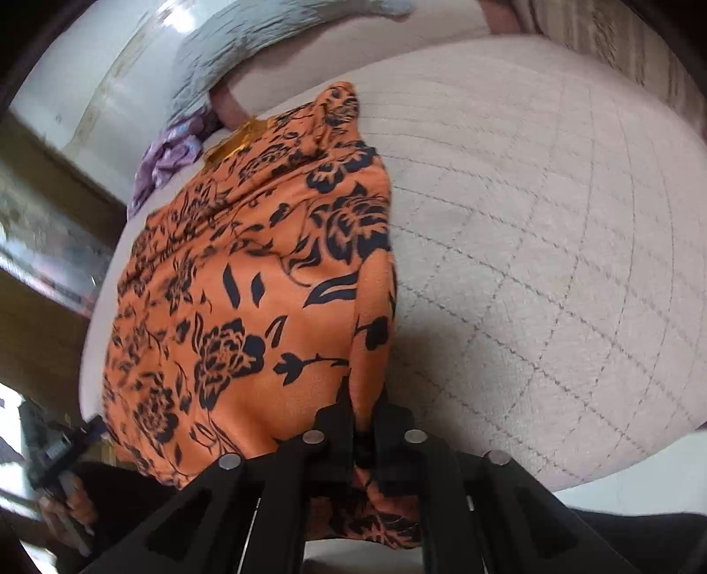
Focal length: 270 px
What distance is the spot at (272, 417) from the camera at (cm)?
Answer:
Somewhere near 11.5 cm.
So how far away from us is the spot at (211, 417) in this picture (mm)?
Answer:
About 120 mm from the camera.
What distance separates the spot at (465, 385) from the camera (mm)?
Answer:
The spot at (465, 385) sits about 104 mm away.
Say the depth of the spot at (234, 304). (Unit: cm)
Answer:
Estimated at 15.9 cm.
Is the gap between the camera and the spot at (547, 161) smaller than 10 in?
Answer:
yep
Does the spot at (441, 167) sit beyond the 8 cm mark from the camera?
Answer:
yep
